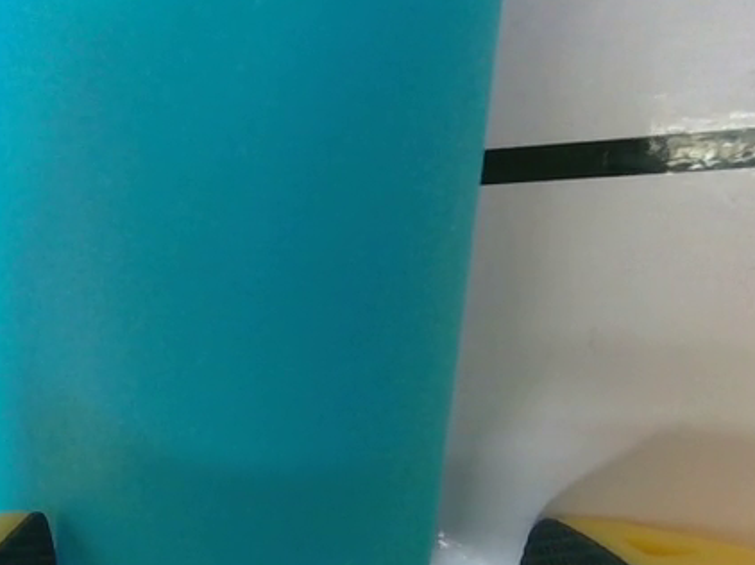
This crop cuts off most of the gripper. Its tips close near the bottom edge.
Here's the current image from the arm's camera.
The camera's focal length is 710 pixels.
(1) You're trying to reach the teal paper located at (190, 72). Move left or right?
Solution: Left, that's it.
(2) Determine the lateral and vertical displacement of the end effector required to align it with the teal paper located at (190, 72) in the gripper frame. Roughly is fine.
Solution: It's 1 cm left and 6 cm up.
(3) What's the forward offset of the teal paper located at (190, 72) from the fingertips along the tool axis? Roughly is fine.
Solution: Close to 1 cm.
